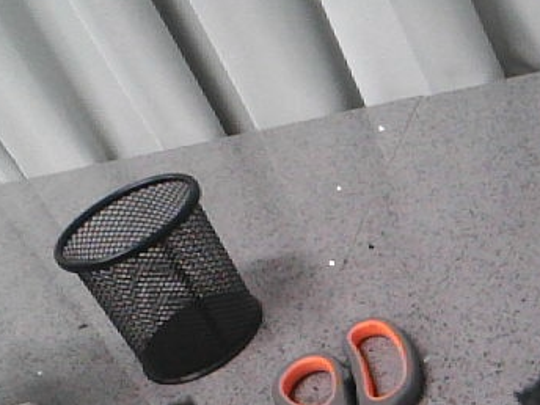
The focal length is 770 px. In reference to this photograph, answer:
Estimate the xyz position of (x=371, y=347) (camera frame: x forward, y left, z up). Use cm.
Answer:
(41.4, -5.5, -8.0)

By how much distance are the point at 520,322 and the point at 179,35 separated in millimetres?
486

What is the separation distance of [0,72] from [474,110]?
1.623ft

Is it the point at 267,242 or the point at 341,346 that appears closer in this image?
the point at 341,346

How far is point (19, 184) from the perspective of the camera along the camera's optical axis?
3.022ft

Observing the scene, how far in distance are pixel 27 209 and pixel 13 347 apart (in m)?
0.268

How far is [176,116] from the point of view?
0.779 metres

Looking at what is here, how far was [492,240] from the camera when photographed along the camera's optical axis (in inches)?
17.64

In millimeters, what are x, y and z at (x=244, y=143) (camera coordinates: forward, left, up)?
(744, 24, 56)

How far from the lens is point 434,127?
1.983ft

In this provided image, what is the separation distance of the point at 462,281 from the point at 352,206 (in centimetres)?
14.4

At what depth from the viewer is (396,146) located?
604 mm

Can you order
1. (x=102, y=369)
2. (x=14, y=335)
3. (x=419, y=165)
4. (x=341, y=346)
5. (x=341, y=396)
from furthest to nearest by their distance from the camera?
(x=14, y=335) → (x=419, y=165) → (x=102, y=369) → (x=341, y=346) → (x=341, y=396)

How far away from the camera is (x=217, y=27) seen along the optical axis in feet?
2.304

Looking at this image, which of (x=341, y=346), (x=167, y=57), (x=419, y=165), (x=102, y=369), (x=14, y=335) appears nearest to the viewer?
(x=341, y=346)

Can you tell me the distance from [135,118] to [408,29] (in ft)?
1.044

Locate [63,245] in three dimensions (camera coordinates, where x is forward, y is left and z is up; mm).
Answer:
(458, 117, -25)

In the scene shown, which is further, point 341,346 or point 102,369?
point 102,369

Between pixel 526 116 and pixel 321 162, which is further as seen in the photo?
pixel 321 162

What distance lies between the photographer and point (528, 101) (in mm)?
572

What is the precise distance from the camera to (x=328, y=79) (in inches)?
28.07

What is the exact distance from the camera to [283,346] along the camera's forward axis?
0.451 m

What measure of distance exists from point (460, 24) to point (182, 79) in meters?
0.274
